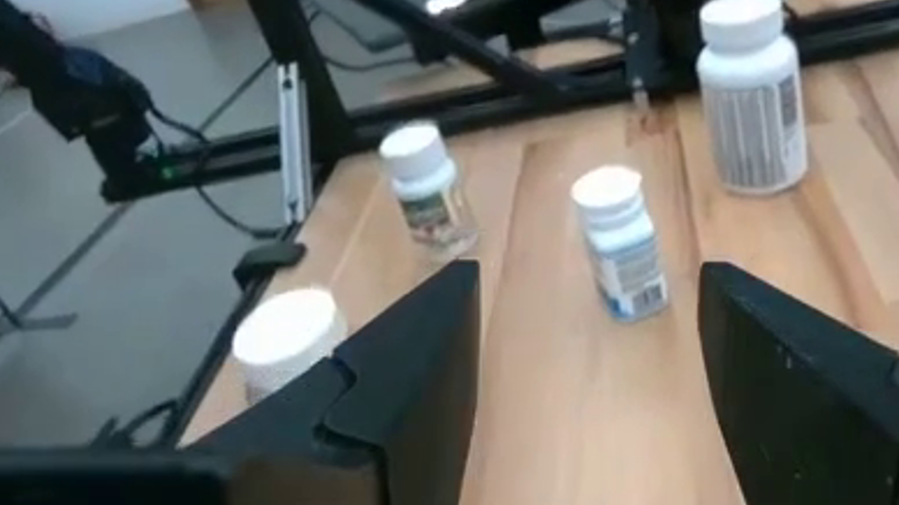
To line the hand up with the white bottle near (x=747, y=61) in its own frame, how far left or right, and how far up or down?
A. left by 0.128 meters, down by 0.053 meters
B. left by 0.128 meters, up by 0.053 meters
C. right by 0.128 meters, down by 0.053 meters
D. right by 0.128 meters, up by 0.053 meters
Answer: C
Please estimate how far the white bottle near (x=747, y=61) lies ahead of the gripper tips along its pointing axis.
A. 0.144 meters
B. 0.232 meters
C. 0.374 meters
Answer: C
